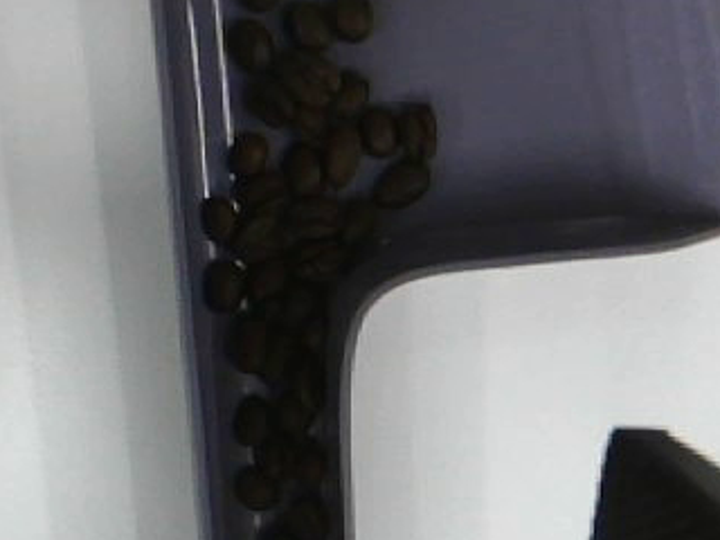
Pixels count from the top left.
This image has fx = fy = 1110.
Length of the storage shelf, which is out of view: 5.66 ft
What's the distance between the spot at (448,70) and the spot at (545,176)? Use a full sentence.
The direct distance between the spot at (448,70) and the spot at (545,176) works out to 3.4 centimetres.
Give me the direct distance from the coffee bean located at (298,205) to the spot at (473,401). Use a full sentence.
The 3D distance between the coffee bean located at (298,205) and the spot at (473,401) comes to 6.7 centimetres.
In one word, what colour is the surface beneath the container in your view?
White
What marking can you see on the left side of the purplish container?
There are thin, bright streaks of reflected light running along it.
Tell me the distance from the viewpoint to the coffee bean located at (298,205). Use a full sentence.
Looking through the camera, the coffee bean located at (298,205) is about 24.2 centimetres away.
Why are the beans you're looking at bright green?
They aren't bright green; they're dark brown.
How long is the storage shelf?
The storage shelf is 5.66 ft long.
